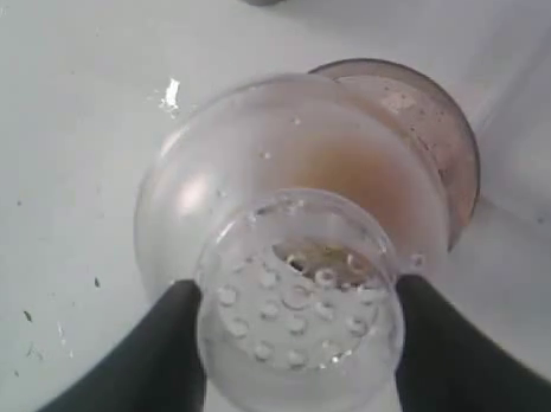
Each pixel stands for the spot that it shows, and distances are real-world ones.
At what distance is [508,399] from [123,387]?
5.1 cm

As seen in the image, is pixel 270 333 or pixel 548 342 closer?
pixel 270 333

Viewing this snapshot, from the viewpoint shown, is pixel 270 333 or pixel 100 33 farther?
pixel 100 33

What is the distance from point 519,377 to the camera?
82 mm

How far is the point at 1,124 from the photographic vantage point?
0.418 m

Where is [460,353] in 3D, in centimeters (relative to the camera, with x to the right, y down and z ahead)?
(2.7, 2.2, 8.8)

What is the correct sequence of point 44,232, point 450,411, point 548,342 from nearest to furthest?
1. point 450,411
2. point 548,342
3. point 44,232

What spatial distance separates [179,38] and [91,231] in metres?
0.144

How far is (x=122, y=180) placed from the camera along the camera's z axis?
0.396 m

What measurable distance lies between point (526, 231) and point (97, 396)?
1.031 feet

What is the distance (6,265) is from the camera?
40.7 centimetres

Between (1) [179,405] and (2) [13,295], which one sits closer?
(1) [179,405]

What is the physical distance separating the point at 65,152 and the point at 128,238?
7.7 cm

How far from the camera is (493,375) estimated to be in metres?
0.082

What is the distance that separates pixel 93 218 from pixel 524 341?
28.1 cm

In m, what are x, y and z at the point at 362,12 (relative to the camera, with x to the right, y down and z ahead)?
(0.056, -0.126, 0.376)

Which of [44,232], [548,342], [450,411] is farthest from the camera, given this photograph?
[44,232]

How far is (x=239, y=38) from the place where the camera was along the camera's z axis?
15.38 inches

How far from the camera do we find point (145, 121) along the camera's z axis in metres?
0.397

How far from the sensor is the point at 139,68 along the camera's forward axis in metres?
0.402

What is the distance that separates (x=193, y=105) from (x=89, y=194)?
0.306ft

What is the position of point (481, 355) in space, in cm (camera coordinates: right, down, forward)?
(3.0, 2.2, 8.7)

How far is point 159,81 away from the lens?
0.398 metres
